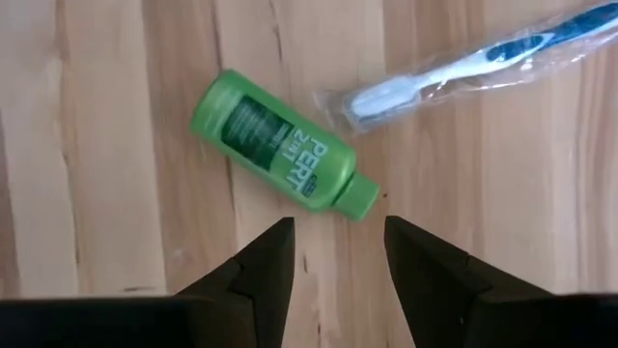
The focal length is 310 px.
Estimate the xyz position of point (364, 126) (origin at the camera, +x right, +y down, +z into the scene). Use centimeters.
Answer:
(2.7, -2.6, 17.0)

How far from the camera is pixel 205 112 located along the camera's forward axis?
0.479 feet

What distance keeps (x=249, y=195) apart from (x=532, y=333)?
14.7cm

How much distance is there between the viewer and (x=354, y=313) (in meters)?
0.176

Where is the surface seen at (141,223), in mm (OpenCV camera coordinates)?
(-100, 29, 178)

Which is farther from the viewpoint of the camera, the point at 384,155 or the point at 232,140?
the point at 384,155

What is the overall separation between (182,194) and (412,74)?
143 millimetres

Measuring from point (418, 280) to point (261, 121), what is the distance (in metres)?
0.099

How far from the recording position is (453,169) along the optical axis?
0.169 meters

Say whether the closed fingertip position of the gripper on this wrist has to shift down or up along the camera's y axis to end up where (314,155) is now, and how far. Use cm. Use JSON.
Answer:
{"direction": "up", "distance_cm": 2.7}

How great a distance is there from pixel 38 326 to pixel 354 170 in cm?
13.2

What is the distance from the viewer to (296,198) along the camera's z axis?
15.2 centimetres

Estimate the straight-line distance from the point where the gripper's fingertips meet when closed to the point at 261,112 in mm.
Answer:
70

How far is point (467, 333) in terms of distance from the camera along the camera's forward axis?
2.35 inches

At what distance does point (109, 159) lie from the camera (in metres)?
0.176

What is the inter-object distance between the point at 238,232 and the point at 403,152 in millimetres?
102

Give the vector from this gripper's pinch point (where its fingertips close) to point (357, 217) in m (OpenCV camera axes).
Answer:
(0.010, 0.003, 0.043)

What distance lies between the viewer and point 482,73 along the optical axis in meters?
0.166

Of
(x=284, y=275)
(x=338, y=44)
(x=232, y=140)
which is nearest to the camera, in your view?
(x=284, y=275)

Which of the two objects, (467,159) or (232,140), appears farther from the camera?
(467,159)

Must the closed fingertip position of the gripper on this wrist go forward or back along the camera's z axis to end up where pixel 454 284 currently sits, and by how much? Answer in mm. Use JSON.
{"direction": "back", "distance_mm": 45}

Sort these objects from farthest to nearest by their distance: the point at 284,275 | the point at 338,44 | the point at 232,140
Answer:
the point at 338,44, the point at 232,140, the point at 284,275

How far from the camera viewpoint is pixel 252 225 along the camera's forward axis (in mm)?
175

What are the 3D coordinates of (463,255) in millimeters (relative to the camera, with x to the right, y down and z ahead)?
(35, 20, 74)

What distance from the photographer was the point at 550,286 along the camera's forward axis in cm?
17.1

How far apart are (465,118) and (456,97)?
0.013 m
